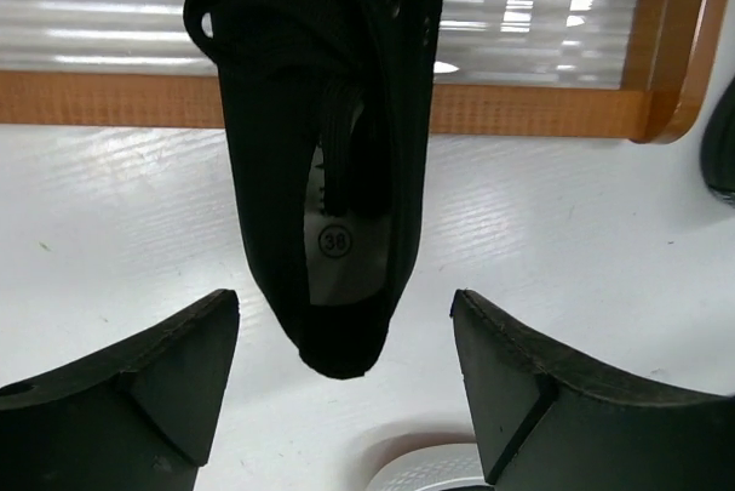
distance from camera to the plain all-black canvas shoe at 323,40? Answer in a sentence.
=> From the viewpoint of this photo, the plain all-black canvas shoe at 323,40 is 4.8 in away.
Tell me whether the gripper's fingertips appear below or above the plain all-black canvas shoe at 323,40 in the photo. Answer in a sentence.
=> In the photo, the gripper's fingertips are below the plain all-black canvas shoe at 323,40.
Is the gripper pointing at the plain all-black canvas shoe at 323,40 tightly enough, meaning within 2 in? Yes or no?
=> No.
